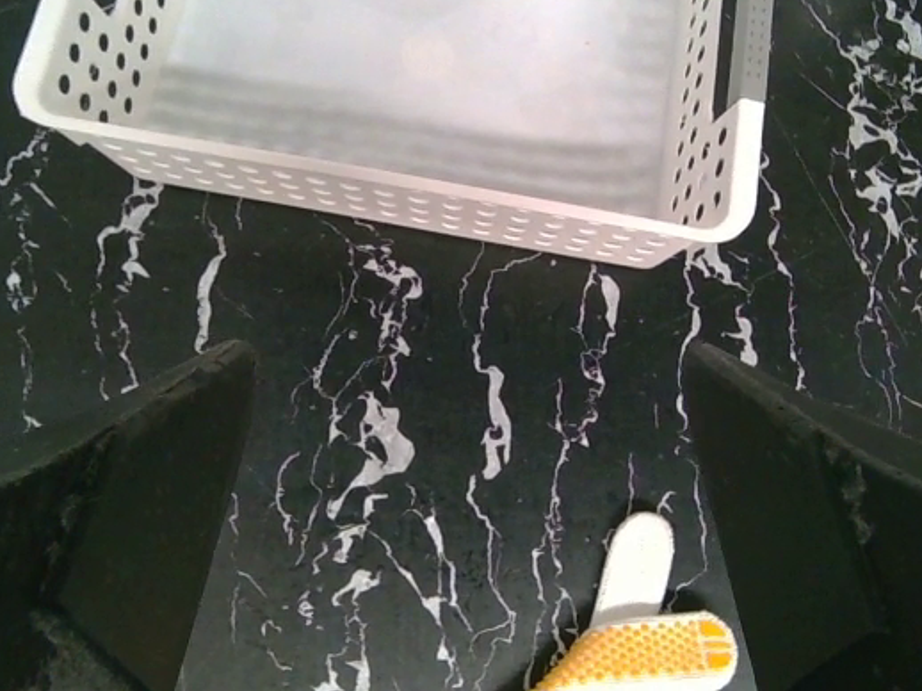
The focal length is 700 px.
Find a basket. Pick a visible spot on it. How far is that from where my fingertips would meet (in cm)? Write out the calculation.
Where the fingertips would meet: at (466, 359), depth ≈ 14.9 cm
Basket: at (461, 38), depth ≈ 37.5 cm
Ahead = object depth - fingertip depth = 37.5 - 14.9 = 22.6 cm
Right of the fingertips ≈ -0.4 cm
Down from the fingertips ≈ -14.4 cm
Straight-line distance = sqrt(ahead^2 + right^2 + down^2) = sqrt(22.6^2 + (-0.4)^2 + (-14.4)^2) = 26.8 cm
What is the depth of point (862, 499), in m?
0.081
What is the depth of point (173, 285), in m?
0.339
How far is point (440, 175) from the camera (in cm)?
35.5
